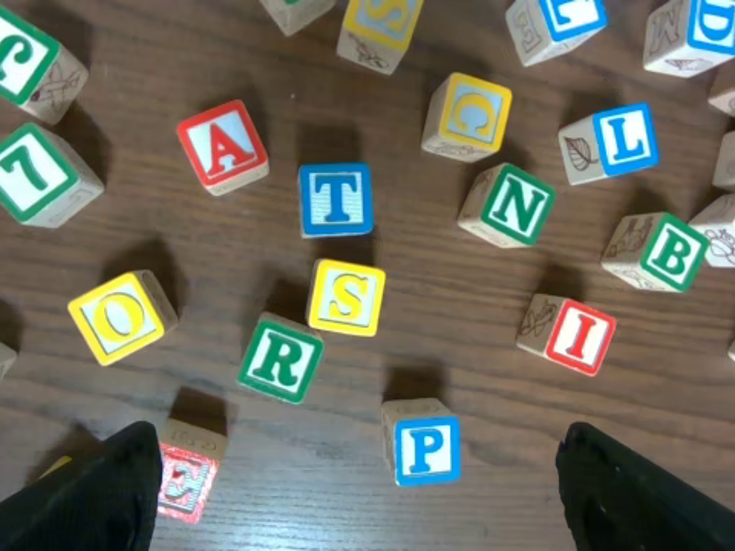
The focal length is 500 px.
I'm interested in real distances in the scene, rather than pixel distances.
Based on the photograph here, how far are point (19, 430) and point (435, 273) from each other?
0.686 feet

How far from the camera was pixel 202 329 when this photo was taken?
0.234 meters

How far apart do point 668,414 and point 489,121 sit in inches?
7.61

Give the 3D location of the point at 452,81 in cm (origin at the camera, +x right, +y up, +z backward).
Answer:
(3.7, 8.5, -22.0)

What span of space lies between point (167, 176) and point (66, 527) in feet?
0.621

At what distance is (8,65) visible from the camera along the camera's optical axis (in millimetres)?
189

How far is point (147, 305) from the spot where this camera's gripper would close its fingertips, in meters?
0.139

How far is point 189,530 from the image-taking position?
0.236m

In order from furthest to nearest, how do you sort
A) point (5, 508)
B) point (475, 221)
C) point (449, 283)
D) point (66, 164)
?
point (449, 283) → point (475, 221) → point (66, 164) → point (5, 508)

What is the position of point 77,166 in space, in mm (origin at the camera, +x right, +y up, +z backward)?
(-121, 46, -203)

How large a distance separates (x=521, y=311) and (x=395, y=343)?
6.9 centimetres

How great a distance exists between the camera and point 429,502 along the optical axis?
0.257 m

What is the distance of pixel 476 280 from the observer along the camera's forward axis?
0.843ft

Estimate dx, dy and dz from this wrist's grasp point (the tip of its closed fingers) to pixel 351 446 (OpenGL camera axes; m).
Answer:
(-0.005, -0.052, -0.154)

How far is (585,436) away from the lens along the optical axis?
0.287ft

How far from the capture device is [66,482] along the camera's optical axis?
68mm

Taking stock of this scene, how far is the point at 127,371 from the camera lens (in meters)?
0.229

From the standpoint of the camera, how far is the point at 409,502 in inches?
10.05

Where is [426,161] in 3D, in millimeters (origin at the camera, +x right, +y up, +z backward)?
(29, 57, -250)

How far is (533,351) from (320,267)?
11.3 cm

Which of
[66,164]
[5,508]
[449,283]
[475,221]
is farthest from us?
[449,283]

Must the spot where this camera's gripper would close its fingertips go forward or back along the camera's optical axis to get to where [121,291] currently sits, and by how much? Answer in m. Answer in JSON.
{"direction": "forward", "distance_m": 0.104}

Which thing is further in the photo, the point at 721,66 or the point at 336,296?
the point at 721,66

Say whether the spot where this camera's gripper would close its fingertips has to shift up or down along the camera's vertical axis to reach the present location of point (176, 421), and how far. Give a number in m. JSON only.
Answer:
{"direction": "down", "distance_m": 0.035}

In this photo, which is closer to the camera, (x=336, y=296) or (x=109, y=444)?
(x=109, y=444)

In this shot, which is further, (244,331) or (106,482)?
(244,331)
